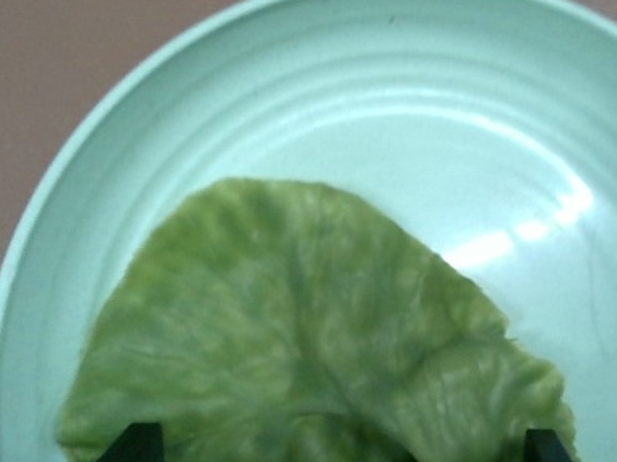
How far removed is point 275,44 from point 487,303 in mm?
87

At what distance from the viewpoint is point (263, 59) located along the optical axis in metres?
0.167

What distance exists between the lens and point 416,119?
174 mm

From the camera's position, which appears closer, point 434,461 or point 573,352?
point 434,461

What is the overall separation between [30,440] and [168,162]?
0.233ft

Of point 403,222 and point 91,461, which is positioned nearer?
point 91,461

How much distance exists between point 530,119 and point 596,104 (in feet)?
0.060

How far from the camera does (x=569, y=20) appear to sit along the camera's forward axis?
0.160 metres

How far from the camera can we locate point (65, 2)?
7.71 inches

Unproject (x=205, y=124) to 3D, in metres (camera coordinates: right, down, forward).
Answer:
(-0.026, -0.028, 0.167)

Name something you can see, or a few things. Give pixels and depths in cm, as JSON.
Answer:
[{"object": "leaf", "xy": [330, 396], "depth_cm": 15.2}]

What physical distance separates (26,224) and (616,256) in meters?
0.148

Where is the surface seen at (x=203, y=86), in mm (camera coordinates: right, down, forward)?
(-26, -37, 164)

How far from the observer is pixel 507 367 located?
0.480 feet

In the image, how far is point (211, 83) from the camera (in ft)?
0.541

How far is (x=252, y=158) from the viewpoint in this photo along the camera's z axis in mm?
172

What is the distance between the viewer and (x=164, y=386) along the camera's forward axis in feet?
0.503
